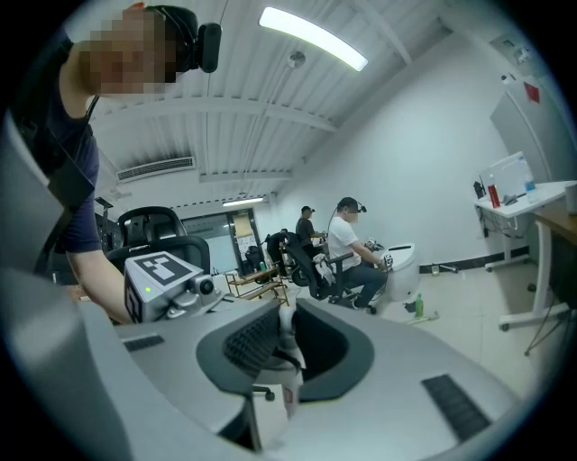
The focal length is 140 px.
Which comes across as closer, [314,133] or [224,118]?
[224,118]

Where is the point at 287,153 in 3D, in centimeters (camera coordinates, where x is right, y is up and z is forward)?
(0.6, 174.3, 291.5)

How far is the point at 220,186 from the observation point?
338.9 centimetres

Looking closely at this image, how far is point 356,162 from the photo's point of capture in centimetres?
202.7

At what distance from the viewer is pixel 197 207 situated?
379.7cm

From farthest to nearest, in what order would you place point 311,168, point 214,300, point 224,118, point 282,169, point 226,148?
point 282,169 > point 311,168 > point 226,148 > point 224,118 > point 214,300

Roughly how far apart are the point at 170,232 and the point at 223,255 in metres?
3.905

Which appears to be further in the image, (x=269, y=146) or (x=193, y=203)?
(x=193, y=203)

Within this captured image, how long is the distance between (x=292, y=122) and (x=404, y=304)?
3.063 m

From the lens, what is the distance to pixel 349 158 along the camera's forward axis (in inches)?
83.23

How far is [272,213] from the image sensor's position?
14.504 ft

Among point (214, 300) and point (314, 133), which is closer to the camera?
point (214, 300)

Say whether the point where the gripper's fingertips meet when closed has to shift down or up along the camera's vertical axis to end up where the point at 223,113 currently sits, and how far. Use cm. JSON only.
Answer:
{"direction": "up", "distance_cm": 170.9}

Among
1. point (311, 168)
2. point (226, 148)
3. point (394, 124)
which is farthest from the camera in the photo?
point (311, 168)

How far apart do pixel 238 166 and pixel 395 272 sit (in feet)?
11.114

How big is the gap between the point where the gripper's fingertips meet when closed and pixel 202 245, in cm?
53.8

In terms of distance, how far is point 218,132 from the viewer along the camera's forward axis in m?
1.805

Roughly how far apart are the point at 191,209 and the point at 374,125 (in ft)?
16.133

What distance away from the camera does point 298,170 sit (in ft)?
11.212

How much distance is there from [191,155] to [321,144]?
8.474ft

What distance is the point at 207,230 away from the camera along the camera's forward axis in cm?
390.6

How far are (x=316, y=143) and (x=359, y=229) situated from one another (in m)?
2.019

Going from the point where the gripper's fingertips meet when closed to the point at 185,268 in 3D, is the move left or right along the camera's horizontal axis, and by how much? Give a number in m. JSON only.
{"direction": "left", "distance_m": 0.122}

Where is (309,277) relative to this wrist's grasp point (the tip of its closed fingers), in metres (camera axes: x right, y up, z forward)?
(0.233, -0.438, 1.190)

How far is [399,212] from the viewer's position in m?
1.612

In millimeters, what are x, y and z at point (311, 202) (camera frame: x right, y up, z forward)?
(602, 649, 3261)

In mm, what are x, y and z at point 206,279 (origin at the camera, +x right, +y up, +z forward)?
(-94, -60, 141)
